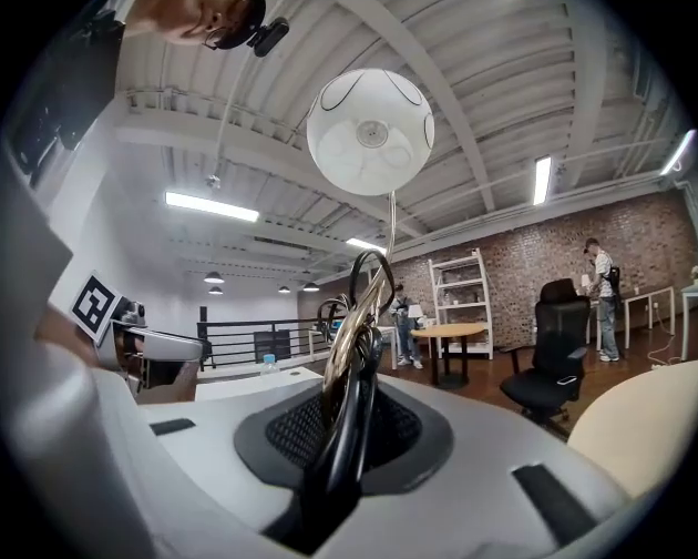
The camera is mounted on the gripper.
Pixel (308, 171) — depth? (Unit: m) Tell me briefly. I'd say 1.75 m.
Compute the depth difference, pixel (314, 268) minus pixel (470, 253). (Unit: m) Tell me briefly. by 2.55 m
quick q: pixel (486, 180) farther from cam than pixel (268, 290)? No
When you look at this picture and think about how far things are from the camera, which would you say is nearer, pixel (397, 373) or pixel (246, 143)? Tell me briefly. Pixel (246, 143), it seems.
